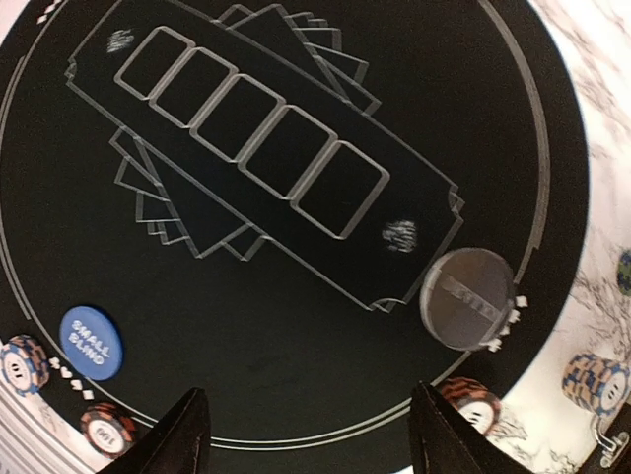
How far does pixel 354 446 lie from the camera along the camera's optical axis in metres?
0.182

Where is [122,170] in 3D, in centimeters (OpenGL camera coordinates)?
(-10.9, 3.8, -17.9)

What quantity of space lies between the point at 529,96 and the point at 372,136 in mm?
122

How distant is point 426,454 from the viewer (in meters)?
0.079

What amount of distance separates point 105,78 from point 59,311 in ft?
0.507

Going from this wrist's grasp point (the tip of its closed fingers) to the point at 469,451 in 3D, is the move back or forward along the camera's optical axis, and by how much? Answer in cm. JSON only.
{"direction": "back", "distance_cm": 3.7}

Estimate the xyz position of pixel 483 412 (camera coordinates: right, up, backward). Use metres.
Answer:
(0.101, -0.102, -0.159)

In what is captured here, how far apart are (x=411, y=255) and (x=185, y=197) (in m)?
0.129

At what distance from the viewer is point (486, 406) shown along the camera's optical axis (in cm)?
15.9

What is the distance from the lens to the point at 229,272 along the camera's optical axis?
0.591 ft

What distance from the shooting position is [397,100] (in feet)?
0.596

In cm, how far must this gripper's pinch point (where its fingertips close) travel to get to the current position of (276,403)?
10.0

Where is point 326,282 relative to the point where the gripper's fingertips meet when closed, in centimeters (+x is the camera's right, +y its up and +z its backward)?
(0.9, 2.6, -8.7)

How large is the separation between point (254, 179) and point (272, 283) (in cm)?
5.7

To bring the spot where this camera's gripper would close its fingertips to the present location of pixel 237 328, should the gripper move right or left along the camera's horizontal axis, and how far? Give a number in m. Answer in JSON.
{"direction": "left", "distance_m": 0.040}

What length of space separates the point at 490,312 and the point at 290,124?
6.20 inches

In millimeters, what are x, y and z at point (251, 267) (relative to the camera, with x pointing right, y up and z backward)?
(-30, -17, -180)

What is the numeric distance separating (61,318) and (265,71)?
0.202 metres

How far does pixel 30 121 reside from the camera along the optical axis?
17.7cm

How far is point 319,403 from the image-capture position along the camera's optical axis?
0.181 metres

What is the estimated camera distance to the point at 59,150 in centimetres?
17.8

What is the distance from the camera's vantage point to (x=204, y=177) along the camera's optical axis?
7.08 inches
